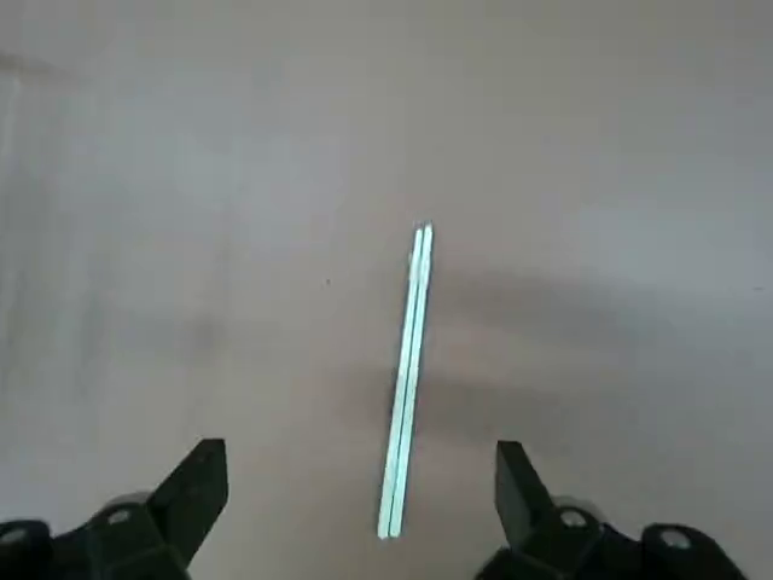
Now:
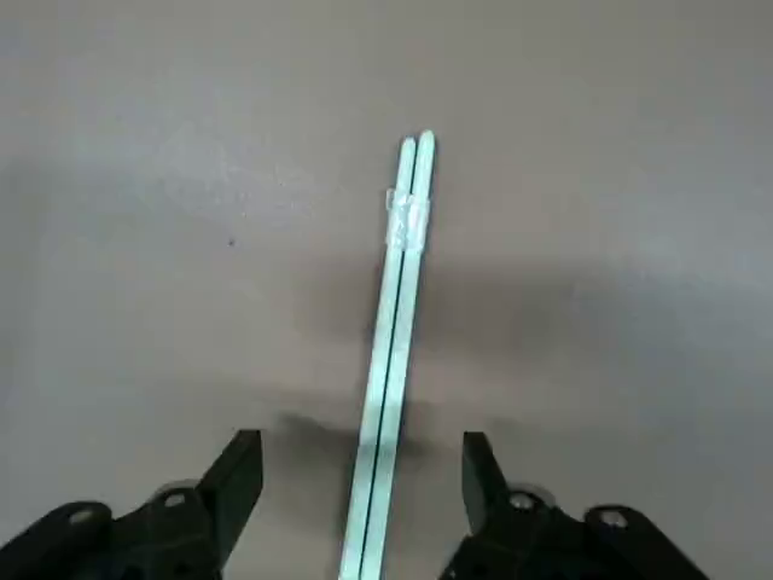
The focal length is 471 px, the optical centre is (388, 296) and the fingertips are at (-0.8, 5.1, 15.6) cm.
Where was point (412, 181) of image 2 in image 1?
[421, 250]
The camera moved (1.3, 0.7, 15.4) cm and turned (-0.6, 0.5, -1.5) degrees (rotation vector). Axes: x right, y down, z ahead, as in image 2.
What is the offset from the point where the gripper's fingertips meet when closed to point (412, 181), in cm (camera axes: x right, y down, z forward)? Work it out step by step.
In image 1: (421, 250)
Lens distortion: small
With the camera's turn undone = (421, 250) rotated by (0.6, -0.5, 1.5) degrees = (418, 246)
Shift in y = 246 - 181 = 65 px
Pixels from centre = 246 - 296 = -50 px
Depth = (focal length * move down - pixels from centre * move ahead) / shift = (471 * 0.7 - (-50) * 15.4) / 65 = (329.7 - (-770)) / 65 = 1099.7 / 65 = 16.9 cm
Right of the camera = (x - centre x) * depth / focal length = (412 - 388) * 16.9 / 471 = 0.9 cm
Down from the camera = (y - centre y) * depth / focal length = (181 - 296) * 16.9 / 471 = -4.1 cm
From the fingertips = (right, down, depth) - fingertips = (0.9, -4.1, 16.9) - (-0.8, 5.1, 15.6) = (1.7, -9.2, 1.3) cm
Between the fingers? no
